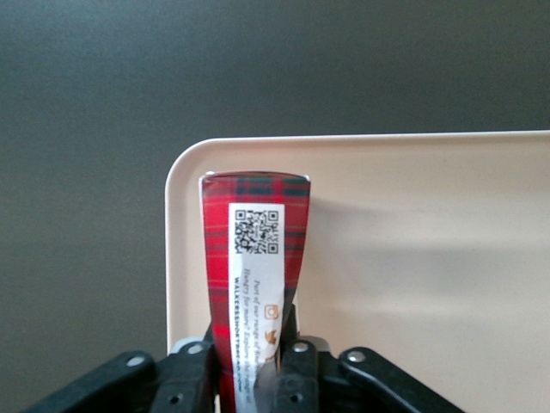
Q: please estimate depth for the spot at 154,127
(in cm)
A: around 23.0 centimeters
Q: If I'm looking through this camera, how far away is the spot at 357,40? (in cm)
A: around 22.7 centimeters
Q: Compute the depth of the spot at 251,244 in camera coordinates. (in cm)
A: around 11.4 centimeters
Q: How far off is the spot at 151,380 from whoever took this picture? (in cm)
A: around 10.5 centimeters
Q: Camera distance of the spot at 94,132? (in cm)
A: around 23.1 centimeters
